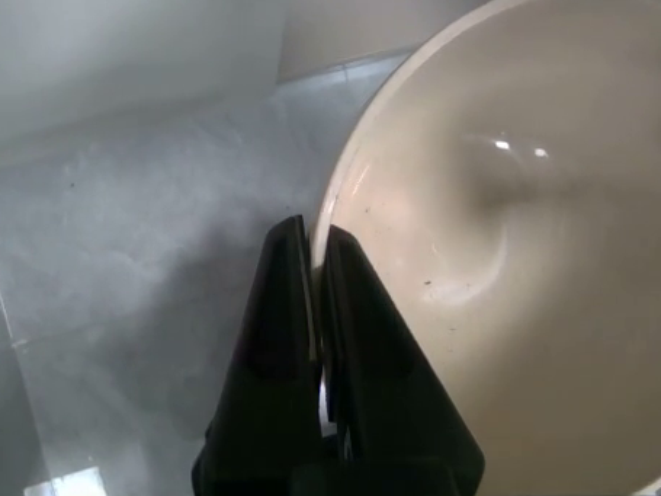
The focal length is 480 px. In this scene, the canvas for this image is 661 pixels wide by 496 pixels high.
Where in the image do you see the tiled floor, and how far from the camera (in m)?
(103, 282), 0.623 m

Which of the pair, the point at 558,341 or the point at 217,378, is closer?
the point at 558,341

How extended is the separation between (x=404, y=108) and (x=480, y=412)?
0.099 metres

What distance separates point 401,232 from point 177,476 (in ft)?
2.277

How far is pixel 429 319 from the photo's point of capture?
0.546 feet

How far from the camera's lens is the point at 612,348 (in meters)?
0.162

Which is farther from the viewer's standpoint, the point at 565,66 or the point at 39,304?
the point at 39,304

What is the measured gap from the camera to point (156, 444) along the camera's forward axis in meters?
0.677

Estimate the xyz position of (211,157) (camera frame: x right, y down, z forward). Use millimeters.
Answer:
(-163, -123, 636)

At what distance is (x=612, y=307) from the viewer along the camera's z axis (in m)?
0.165

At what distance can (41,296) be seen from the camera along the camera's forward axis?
0.607 meters

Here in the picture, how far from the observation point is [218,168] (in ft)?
2.100

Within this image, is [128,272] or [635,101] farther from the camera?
[128,272]

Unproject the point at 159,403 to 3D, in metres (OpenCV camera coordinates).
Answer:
(-0.251, 0.228, 0.668)

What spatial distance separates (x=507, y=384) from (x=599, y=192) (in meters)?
0.069

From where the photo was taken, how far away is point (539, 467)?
147mm

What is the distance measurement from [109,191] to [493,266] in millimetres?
572

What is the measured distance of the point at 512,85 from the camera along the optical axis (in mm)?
148
